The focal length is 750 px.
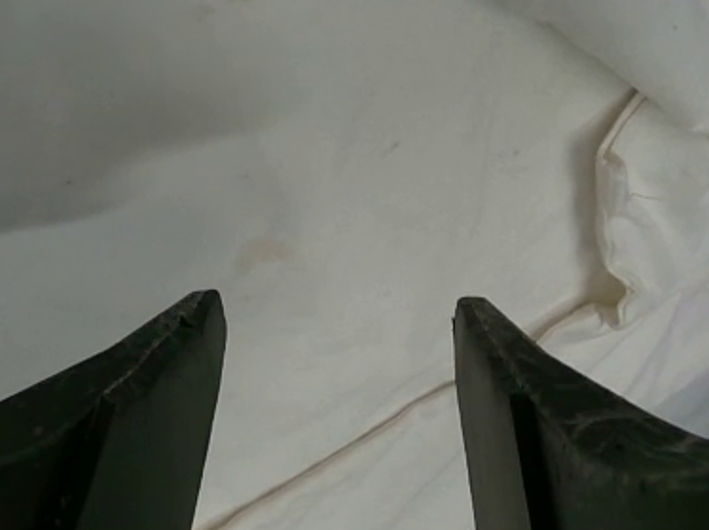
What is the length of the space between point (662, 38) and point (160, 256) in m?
0.15

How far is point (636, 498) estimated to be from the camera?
0.05 metres

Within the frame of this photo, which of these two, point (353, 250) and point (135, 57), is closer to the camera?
point (135, 57)

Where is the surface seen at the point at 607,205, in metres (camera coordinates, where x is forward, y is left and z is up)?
(0.269, -0.092, 0.022)

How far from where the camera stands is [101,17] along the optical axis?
0.15 m

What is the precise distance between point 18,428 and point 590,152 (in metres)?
0.22

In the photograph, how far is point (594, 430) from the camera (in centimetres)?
8.1

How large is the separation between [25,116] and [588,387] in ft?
0.40

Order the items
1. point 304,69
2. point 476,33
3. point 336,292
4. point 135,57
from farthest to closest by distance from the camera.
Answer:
point 336,292
point 476,33
point 304,69
point 135,57

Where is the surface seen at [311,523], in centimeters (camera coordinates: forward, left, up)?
(28.5, 1.6, -9.7)

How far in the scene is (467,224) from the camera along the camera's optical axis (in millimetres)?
246

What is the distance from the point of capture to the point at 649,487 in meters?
0.05

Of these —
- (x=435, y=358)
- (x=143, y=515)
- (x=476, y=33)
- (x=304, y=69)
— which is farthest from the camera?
(x=435, y=358)

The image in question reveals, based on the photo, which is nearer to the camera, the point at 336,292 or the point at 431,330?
the point at 336,292

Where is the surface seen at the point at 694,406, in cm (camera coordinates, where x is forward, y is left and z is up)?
(44.5, -20.4, -8.4)

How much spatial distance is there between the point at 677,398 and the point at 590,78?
25.2cm

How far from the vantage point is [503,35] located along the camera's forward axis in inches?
8.32

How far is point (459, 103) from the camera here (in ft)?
0.71

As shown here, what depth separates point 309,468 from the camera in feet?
0.89

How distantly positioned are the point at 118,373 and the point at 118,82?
0.271 feet

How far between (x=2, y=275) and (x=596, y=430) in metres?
0.14

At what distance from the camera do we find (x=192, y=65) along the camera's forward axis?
6.55 inches

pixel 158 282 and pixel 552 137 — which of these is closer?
pixel 158 282
